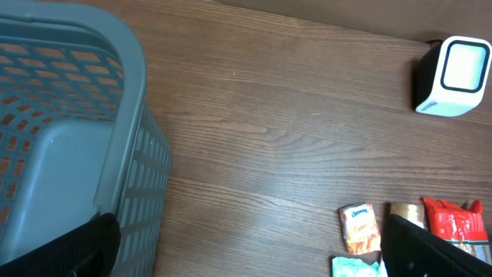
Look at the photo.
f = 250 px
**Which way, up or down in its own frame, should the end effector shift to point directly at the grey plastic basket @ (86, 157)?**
down

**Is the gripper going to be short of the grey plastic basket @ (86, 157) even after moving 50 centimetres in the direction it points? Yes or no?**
no

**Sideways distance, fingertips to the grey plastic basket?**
27.5 centimetres to the left

